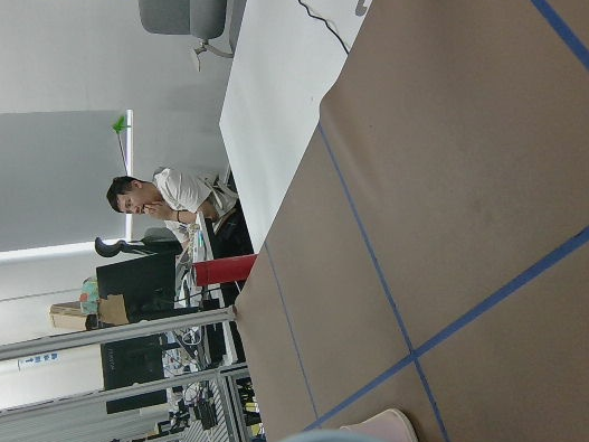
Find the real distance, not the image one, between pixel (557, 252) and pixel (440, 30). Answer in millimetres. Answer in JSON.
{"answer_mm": 262}

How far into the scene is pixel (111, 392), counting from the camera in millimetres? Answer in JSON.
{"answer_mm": 1873}

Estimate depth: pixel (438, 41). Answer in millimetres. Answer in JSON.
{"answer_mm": 558}

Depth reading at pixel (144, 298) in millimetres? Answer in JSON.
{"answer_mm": 2228}

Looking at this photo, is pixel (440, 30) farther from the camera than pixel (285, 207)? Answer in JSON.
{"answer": false}

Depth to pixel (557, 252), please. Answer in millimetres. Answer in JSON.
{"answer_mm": 451}

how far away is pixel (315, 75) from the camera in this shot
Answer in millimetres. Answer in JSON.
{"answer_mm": 1082}

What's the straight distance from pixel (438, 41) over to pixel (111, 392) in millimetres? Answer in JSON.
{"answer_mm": 1747}

